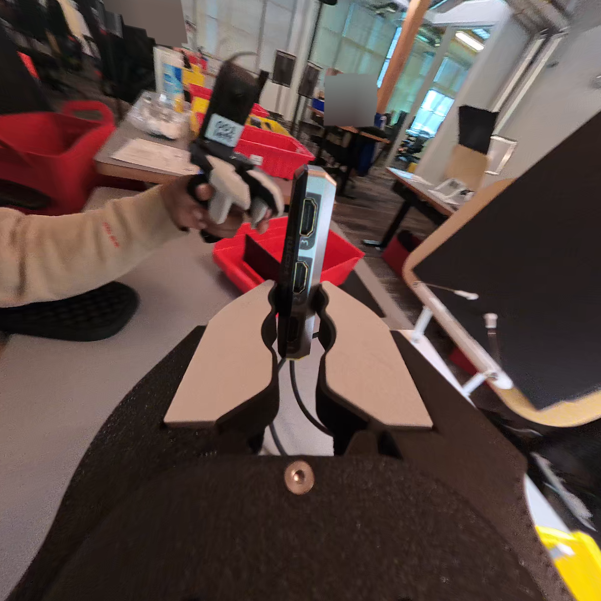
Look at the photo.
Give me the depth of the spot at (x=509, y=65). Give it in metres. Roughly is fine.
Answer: 3.9 meters
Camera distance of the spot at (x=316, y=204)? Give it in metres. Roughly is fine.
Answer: 0.1 meters
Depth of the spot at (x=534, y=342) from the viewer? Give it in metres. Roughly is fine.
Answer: 0.3 meters
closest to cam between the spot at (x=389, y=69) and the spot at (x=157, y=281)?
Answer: the spot at (x=157, y=281)
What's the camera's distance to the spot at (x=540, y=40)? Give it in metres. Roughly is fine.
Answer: 3.5 meters
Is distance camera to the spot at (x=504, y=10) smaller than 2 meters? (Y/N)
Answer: N
